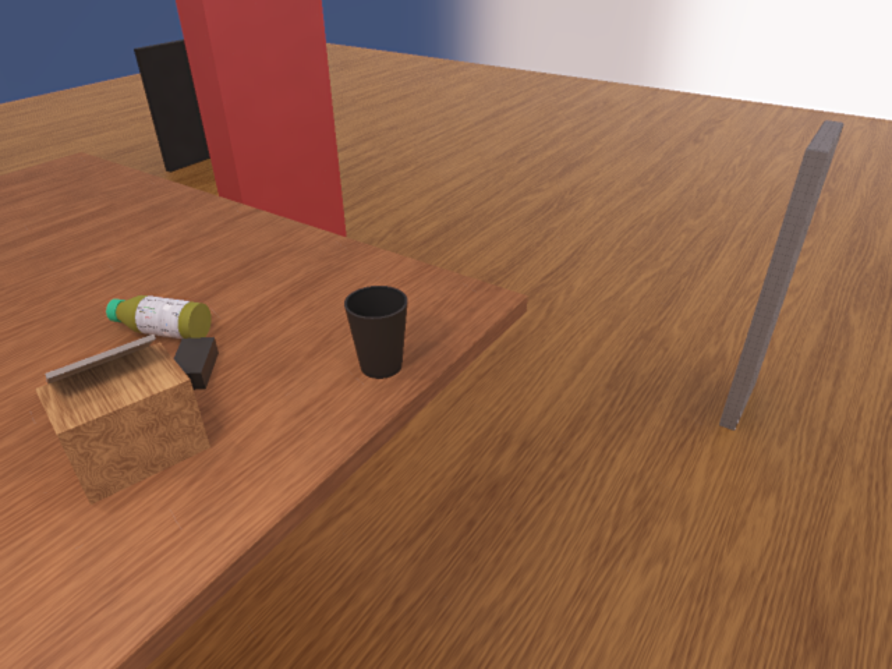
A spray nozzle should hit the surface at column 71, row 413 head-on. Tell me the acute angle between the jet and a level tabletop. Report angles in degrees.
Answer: 90°
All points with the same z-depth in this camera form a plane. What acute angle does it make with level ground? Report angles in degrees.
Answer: 55°
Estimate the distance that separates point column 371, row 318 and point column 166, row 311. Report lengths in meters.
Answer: 0.287 m
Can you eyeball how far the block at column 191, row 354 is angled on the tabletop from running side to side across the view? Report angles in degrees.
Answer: 85°
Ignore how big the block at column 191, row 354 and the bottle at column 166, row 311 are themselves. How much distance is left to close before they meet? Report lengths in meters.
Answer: 0.012 m
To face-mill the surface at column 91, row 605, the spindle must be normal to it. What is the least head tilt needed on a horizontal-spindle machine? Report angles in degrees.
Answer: 90°
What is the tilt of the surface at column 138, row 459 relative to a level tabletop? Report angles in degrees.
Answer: 90°
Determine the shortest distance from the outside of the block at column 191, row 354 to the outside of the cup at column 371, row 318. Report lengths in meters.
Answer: 0.174 m
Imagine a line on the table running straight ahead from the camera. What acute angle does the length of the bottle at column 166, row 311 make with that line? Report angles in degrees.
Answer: 76°
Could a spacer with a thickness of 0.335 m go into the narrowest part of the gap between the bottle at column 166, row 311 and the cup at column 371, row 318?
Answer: no
